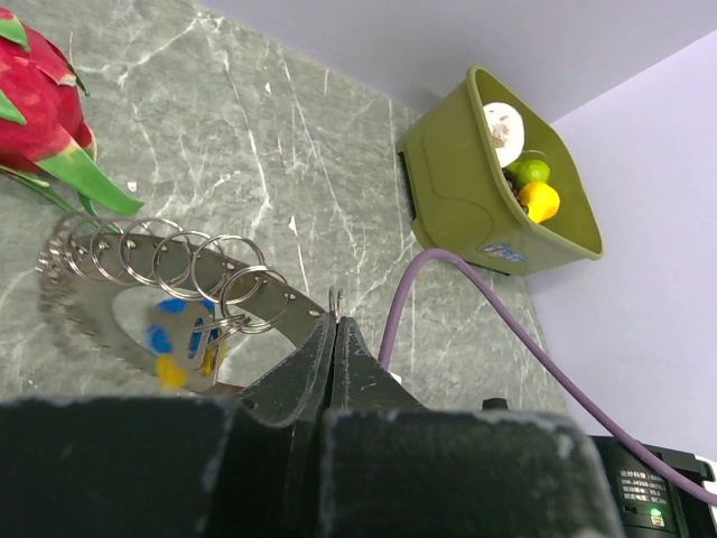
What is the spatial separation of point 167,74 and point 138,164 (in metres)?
0.12

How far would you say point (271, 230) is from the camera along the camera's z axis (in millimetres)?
486

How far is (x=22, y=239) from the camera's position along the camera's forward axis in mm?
318

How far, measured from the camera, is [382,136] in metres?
0.72

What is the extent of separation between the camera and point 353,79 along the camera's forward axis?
72.0 cm

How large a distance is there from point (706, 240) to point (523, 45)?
18.21 inches

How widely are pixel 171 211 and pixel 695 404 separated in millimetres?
885

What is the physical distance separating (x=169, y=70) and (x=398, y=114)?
42.3cm

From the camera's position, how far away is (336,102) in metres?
0.66

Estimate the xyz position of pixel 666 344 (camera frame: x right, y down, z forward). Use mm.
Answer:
(561, 132, 787)

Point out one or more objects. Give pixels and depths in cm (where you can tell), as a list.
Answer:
- flat curved metal keyring (90, 319)
- red dragon fruit (34, 101): 28.0 cm

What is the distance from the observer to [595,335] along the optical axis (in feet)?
2.85

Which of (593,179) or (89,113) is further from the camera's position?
(593,179)

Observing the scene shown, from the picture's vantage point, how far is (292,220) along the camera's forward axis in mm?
514

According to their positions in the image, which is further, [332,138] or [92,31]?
[332,138]

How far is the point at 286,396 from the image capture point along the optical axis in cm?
8.0

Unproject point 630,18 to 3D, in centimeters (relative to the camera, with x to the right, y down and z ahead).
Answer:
(44.0, -40.8, 69.9)

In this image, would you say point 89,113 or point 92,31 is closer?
point 89,113
